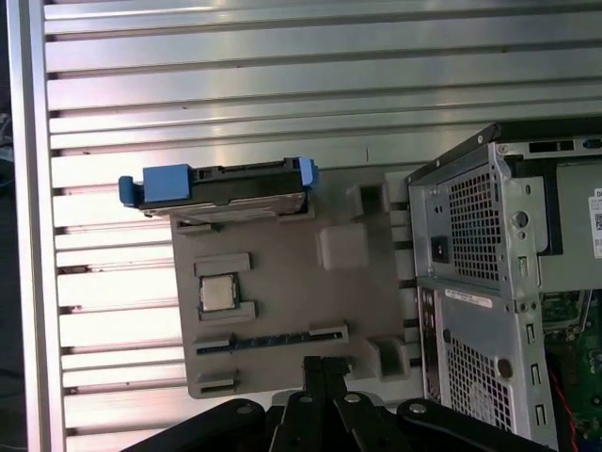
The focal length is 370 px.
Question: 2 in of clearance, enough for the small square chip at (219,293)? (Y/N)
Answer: Y

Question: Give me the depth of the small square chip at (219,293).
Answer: From the viewpoint of this photo, the small square chip at (219,293) is 14.1 in away.

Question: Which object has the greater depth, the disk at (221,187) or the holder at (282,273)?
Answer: Comparing the holder at (282,273) and the disk at (221,187), the more distant object is the holder.

